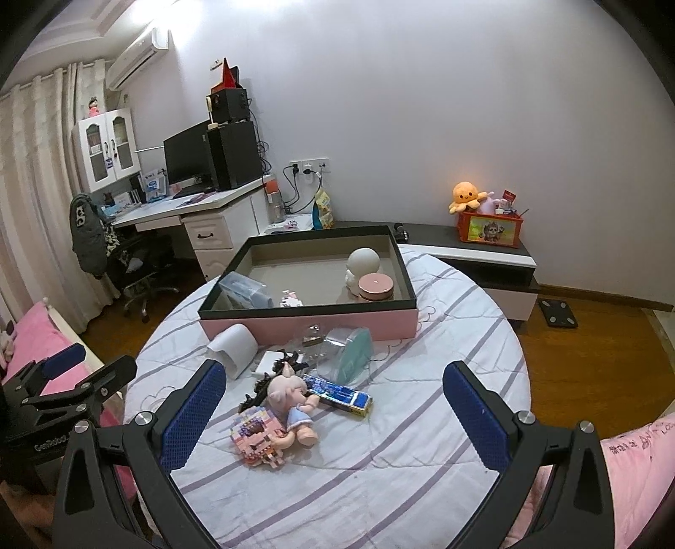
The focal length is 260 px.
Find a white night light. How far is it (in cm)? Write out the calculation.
Pixel: (363, 262)
Edges: (346, 285), (373, 250)
Span in the image = √((373 - 346)² + (285 - 250)²) = 44 px
True span ≈ 6.6 cm
Depth = focal length × true span / span in the image = 260 × 6.6 / 44 = 39.0 cm
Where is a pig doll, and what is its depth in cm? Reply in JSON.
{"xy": [291, 400], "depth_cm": 22.3}
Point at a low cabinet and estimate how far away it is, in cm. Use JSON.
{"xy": [476, 257], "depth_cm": 104.1}
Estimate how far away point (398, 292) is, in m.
0.39
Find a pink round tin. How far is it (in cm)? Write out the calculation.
Pixel: (375, 287)
Edges: (358, 287), (393, 287)
Span in the image = 393 - 358 = 35 px
True span ≈ 4.3 cm
Depth = focal length × true span / span in the image = 260 × 4.3 / 35 = 31.9 cm
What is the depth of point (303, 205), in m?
1.55
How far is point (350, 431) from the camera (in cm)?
22.2
